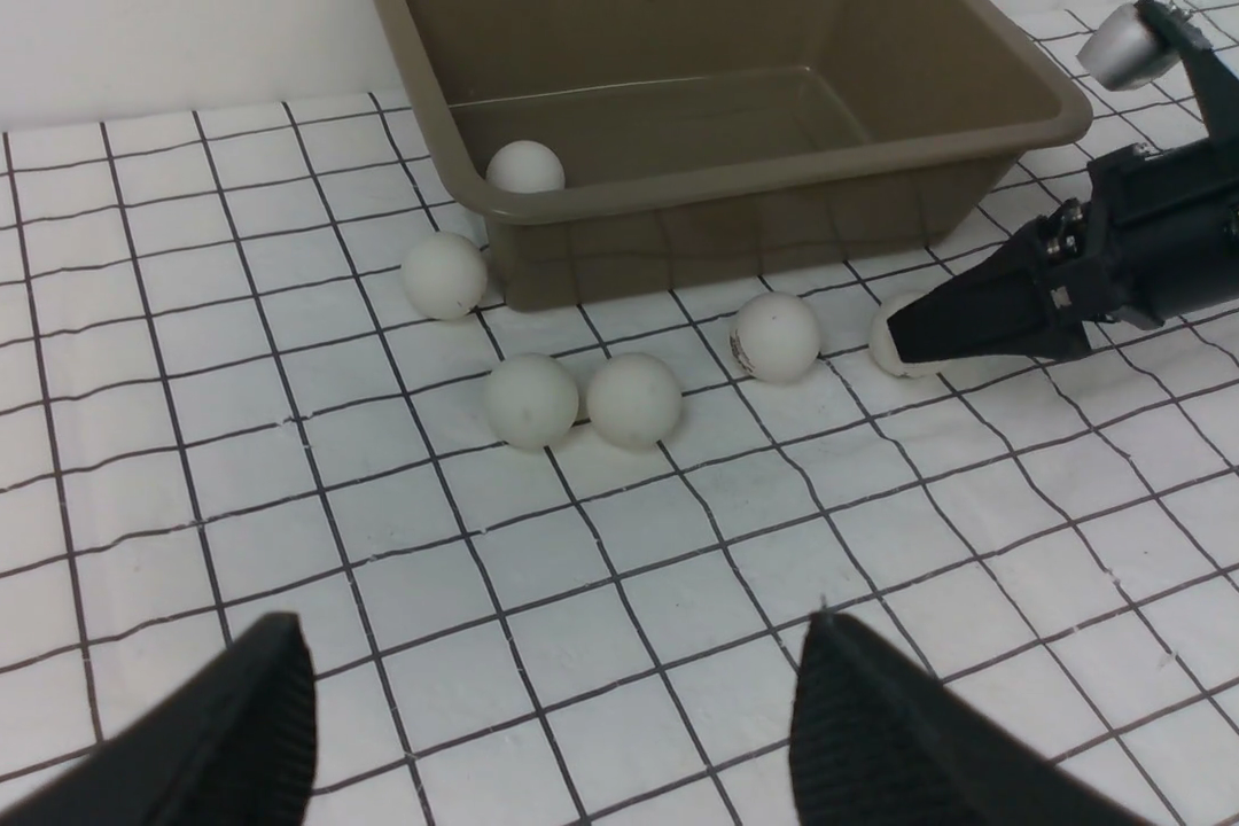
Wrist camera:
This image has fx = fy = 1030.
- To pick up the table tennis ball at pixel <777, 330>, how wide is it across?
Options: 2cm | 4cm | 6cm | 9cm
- 4cm
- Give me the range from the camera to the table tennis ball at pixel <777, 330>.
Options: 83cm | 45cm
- 45cm
